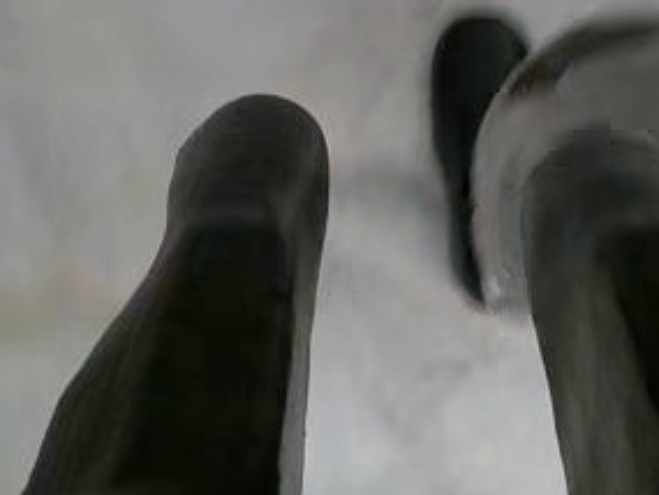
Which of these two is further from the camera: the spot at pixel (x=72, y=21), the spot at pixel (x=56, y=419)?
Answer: the spot at pixel (x=72, y=21)
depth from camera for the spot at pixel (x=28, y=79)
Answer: 645 mm
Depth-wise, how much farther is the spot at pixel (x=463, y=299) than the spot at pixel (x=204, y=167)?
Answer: 567 mm
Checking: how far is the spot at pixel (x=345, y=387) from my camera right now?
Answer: 678 mm
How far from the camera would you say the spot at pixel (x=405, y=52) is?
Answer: 617 mm
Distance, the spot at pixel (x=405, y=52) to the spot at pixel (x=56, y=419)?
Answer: 571 mm
